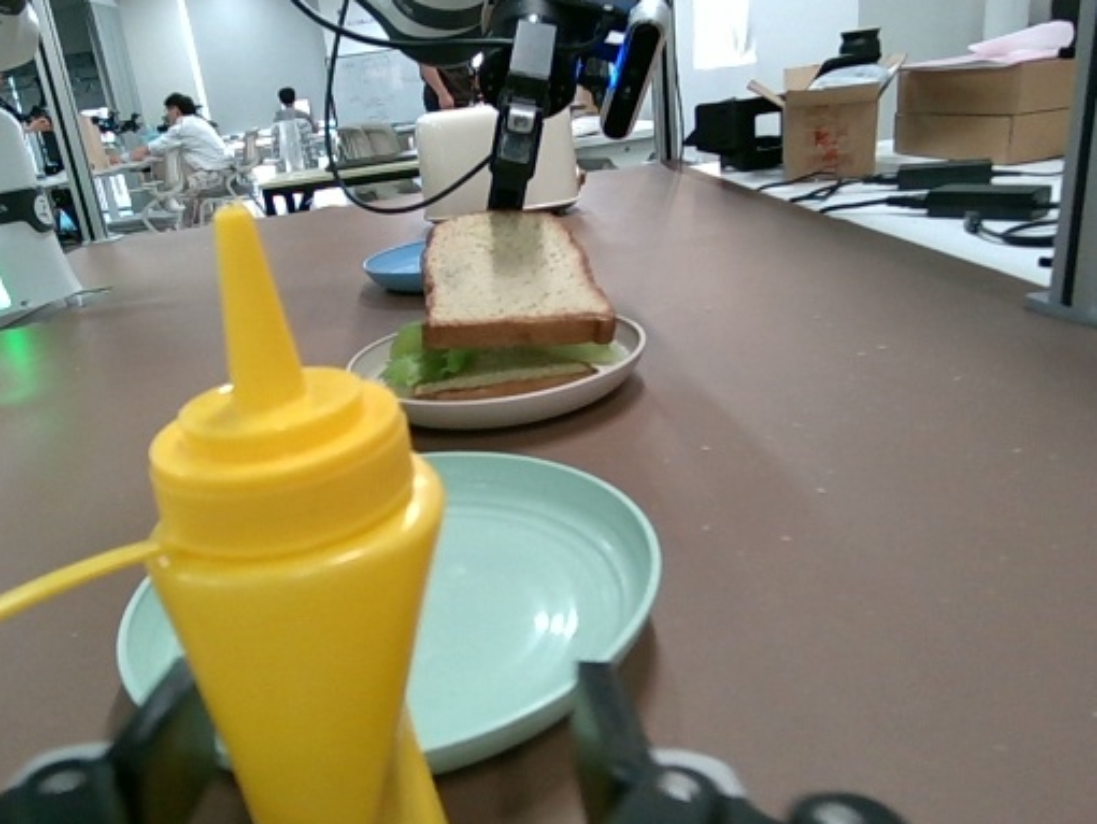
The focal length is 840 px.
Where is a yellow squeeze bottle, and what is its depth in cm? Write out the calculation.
Position in the image: (300, 500)
Opposite edges: (149, 568), (432, 549)
Span in the image = sqrt((432 - 149)^2 + (568 - 549)^2) = 284 px
Physical span: about 3.9 cm
Depth = focal length * physical span / span in the image = 840 * 3.9 / 284 = 11.5 cm
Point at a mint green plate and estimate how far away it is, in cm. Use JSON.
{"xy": [547, 558], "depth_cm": 33.9}
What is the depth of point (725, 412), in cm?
47.4
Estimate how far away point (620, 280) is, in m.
0.806
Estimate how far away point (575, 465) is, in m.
0.436
